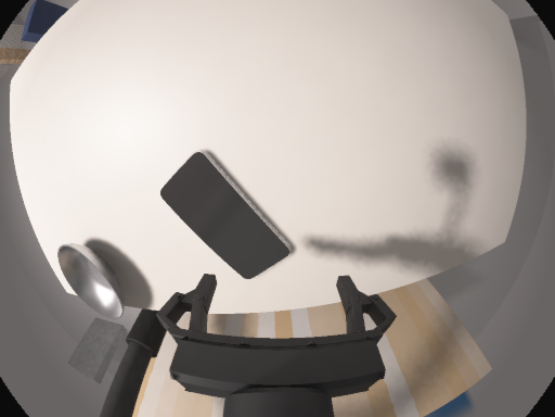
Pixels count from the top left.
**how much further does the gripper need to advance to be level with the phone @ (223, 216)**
Looks like 3.3 inches.

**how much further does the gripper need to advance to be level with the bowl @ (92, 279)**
Looks like 3.0 inches.

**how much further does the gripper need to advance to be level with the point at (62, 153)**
Looks like 3.5 inches.

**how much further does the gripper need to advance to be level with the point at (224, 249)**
Looks like 3.3 inches.

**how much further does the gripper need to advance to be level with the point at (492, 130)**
Looks like 4.2 inches.

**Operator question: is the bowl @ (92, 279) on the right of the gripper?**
Nope.

